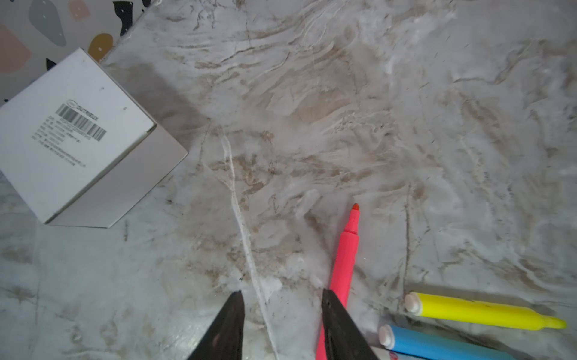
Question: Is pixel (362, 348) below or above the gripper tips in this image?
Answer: below

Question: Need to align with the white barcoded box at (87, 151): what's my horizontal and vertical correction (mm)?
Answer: 134 to the left, 46 up

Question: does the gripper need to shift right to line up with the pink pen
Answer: yes

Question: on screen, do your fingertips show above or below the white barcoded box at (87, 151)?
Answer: below

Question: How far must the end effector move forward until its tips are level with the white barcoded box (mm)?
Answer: 71

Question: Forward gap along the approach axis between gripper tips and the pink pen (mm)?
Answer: 49

